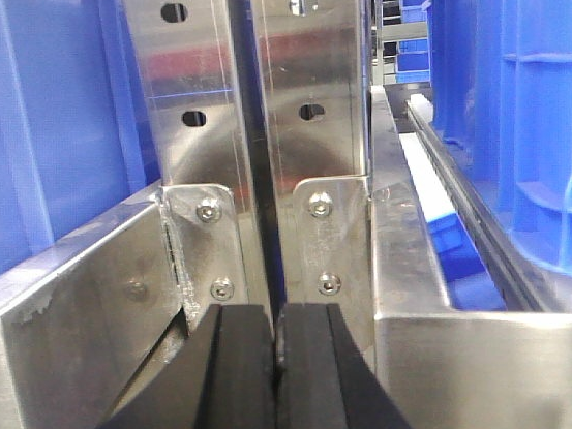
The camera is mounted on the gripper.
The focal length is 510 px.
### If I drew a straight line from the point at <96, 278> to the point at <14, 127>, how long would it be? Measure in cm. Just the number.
7.6

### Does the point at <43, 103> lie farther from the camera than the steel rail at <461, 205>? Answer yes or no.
No

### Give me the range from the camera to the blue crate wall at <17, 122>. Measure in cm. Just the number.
21.8

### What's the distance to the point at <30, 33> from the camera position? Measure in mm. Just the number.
222

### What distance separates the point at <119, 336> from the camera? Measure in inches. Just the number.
9.9

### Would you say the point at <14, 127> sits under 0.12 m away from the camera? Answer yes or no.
No

